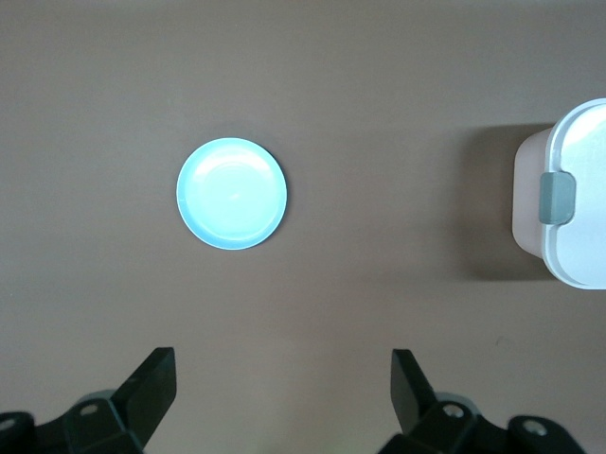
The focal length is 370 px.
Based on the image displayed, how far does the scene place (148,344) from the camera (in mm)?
669

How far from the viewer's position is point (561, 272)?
0.467m

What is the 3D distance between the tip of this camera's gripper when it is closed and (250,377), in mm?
551

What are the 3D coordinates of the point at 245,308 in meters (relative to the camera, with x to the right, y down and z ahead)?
(-0.107, 0.138, 0.651)

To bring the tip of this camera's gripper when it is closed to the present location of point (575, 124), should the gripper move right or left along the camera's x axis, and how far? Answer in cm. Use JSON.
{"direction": "right", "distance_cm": 33.4}

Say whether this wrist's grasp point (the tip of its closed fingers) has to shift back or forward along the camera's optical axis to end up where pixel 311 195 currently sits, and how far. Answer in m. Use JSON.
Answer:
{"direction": "forward", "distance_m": 0.456}

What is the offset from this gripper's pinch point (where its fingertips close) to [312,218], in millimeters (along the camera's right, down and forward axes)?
(22, -84, 461)

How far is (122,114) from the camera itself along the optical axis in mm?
618

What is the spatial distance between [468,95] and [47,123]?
70.7cm

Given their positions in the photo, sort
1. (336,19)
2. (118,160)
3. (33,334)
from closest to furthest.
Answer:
(336,19) → (118,160) → (33,334)

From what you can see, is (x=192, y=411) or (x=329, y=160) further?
(x=192, y=411)

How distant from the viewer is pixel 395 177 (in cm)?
61.0

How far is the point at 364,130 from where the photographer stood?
0.602m

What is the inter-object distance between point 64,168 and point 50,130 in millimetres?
68

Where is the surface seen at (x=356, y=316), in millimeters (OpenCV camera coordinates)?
(88, 150, 643)

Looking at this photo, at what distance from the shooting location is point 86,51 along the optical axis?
607 millimetres

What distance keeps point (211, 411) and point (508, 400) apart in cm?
54.0

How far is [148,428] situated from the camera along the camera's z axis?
124 millimetres

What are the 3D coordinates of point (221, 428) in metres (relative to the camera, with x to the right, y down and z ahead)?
(-0.159, 0.372, 0.684)

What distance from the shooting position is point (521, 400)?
64.8 centimetres

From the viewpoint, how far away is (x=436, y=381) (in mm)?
651

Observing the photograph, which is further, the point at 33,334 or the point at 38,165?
the point at 33,334

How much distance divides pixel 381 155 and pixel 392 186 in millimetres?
55

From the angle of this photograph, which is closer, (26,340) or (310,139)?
(310,139)

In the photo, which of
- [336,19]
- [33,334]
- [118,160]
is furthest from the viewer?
[33,334]

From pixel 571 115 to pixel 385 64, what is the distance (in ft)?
0.898

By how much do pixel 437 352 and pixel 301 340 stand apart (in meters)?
0.241
